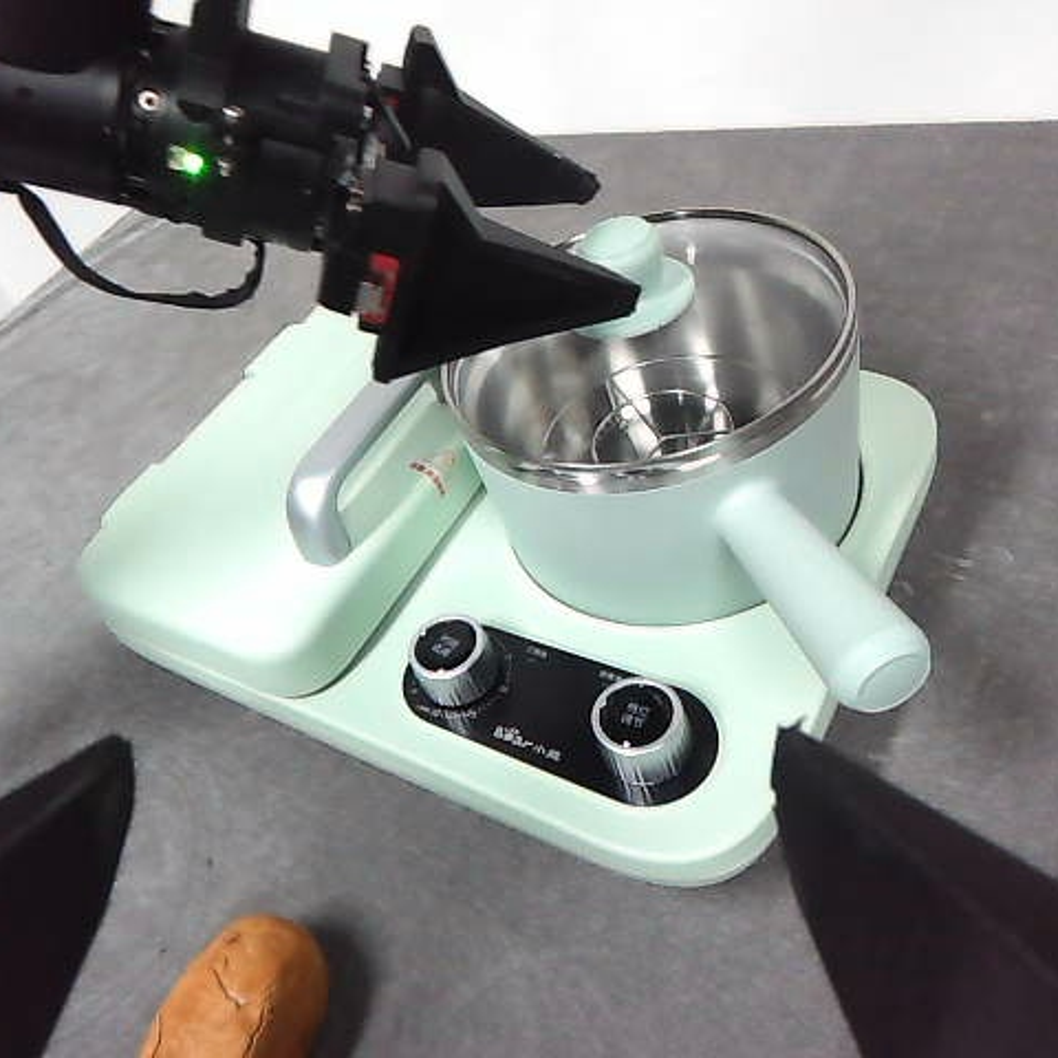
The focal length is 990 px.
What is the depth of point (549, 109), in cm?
84.1
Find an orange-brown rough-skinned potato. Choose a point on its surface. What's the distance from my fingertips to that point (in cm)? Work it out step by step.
Where the fingertips would meet: at (460, 764), depth ≈ 12.3 cm
Orange-brown rough-skinned potato: at (250, 1001), depth ≈ 35.5 cm
Ahead = object depth − fingertip depth = 35.5 − 12.3 = 23.2 cm
Right of the fingertips ≈ -7.3 cm
Down from the fingertips ≈ 14.0 cm
Distance = √(ahead² + right² + down²) = √(23.2² + (-7.3)² + 14.0²) = 28.1 cm
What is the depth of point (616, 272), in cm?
35.2
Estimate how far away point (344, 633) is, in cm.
42.6
